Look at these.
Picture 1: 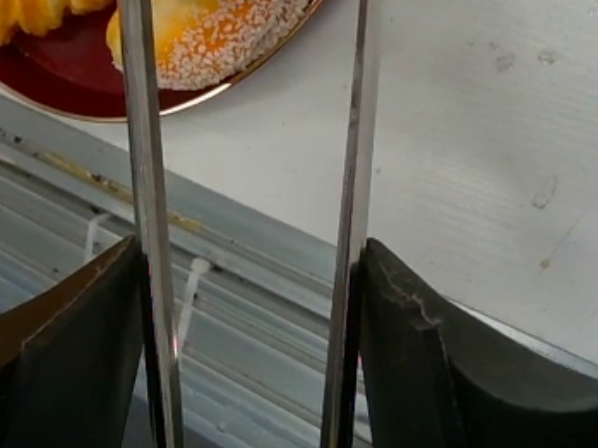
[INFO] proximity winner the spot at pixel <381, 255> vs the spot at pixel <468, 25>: The spot at pixel <381, 255>.
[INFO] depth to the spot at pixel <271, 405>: 35.3 centimeters.
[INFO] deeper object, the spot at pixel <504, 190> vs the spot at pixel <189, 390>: The spot at pixel <189, 390>.
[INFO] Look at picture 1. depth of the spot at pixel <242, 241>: 33.8 centimeters.
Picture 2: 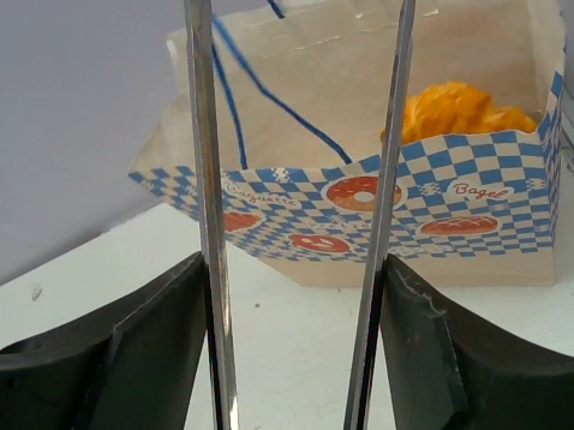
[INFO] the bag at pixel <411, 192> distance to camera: 27.8 centimeters.
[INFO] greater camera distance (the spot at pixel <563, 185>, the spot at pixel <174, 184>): The spot at pixel <563, 185>.
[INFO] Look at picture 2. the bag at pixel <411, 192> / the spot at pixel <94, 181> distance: 56.2 centimeters.
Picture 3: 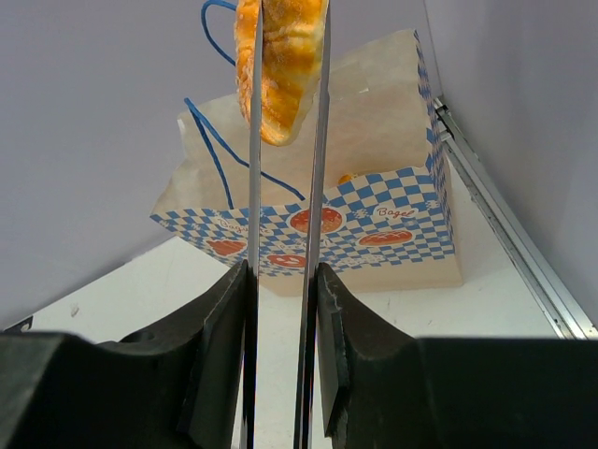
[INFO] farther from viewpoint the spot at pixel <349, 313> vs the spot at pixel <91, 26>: The spot at pixel <91, 26>.
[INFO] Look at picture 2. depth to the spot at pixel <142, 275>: 72.7 centimeters.
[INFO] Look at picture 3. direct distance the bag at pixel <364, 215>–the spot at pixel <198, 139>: 20.8 centimeters.
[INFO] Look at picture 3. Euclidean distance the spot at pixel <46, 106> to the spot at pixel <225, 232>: 33.9 centimeters.
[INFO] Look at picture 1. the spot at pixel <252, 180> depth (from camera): 31.9 centimeters.
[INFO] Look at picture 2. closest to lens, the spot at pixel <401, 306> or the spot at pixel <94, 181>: The spot at pixel <401, 306>.
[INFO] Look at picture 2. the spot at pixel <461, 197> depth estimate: 27.6 centimeters.
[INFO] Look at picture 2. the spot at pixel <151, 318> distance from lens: 9.8 centimeters.
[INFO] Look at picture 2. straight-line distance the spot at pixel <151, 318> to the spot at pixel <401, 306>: 5.6 centimeters.
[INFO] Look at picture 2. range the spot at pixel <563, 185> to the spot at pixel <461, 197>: 25.9 centimeters.
